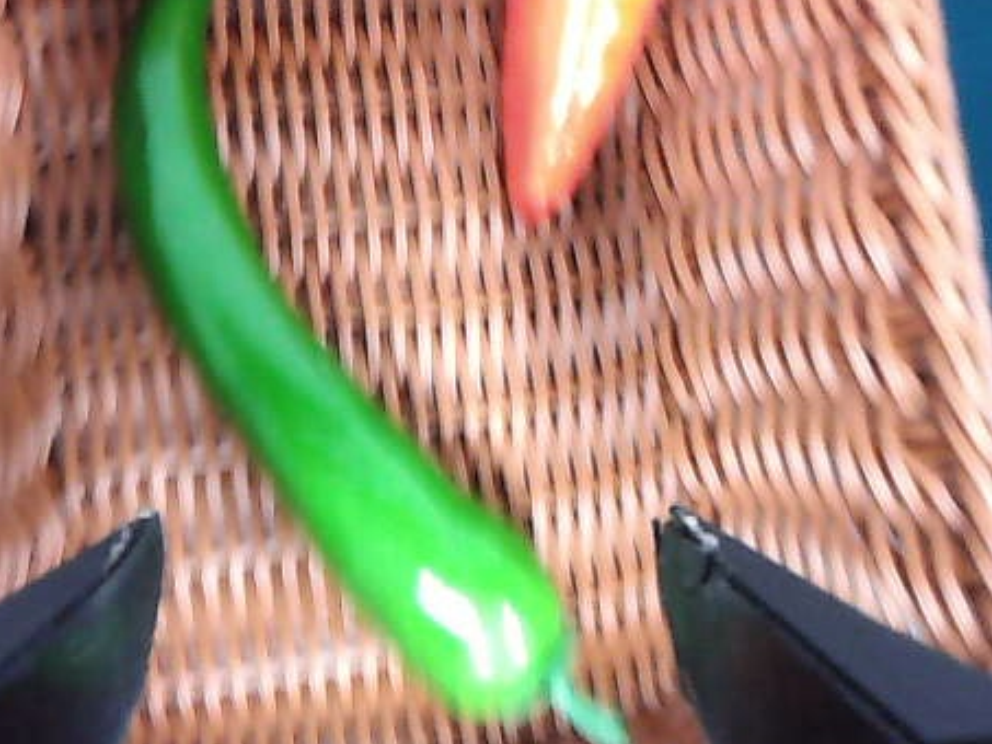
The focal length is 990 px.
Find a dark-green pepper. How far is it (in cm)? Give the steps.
Pixel: (439, 572)
Edges: (140, 21), (496, 717)
Apparent size = sqrt((496 - 140)**2 + (717 - 21)**2) = 782 px
Physical size ~ 15.1 cm
Distance = focal length * physical size / apparent size = 990 * 15.1 / 782 = 19.1 cm
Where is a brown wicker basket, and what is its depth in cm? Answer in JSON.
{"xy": [752, 335], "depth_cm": 21.0}
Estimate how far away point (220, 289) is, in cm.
18.3
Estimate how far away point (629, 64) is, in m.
0.207
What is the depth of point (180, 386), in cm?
21.0
